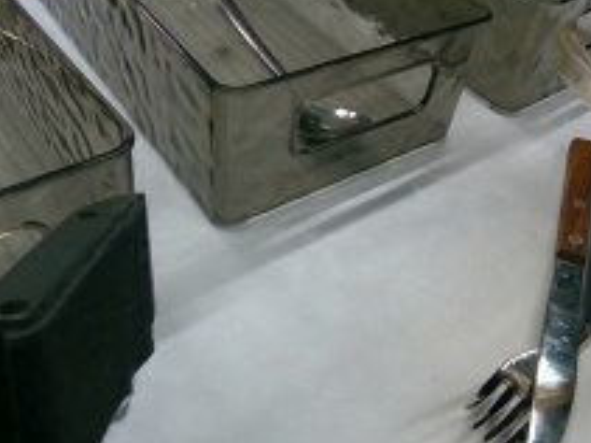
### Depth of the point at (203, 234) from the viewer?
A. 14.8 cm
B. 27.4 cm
B

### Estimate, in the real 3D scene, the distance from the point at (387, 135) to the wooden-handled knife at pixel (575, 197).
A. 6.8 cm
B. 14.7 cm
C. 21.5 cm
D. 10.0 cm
D

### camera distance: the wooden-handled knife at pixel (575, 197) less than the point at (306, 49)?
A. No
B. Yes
B

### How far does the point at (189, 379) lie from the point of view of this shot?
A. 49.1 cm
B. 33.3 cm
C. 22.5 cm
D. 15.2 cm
C

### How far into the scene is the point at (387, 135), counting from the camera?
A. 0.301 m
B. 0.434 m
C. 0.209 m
A

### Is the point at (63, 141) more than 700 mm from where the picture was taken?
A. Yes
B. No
B

